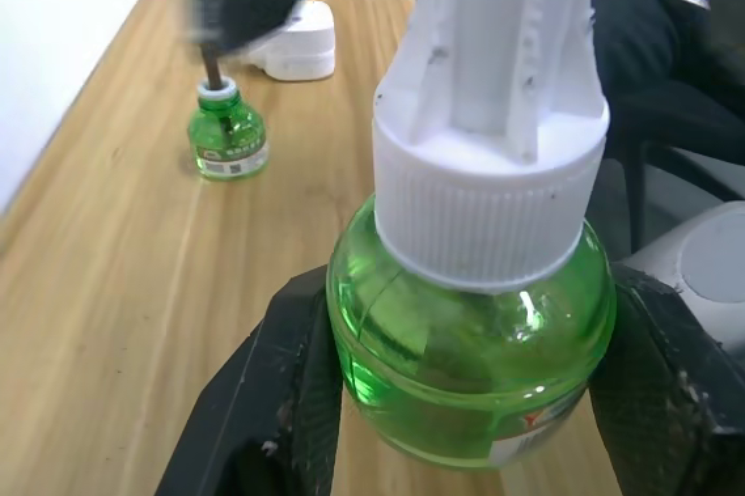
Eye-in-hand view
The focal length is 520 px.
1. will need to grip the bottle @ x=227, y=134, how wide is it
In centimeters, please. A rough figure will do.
4 centimeters
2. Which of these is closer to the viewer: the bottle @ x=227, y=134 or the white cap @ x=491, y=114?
the white cap
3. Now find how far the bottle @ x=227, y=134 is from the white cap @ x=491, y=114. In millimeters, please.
245 millimeters
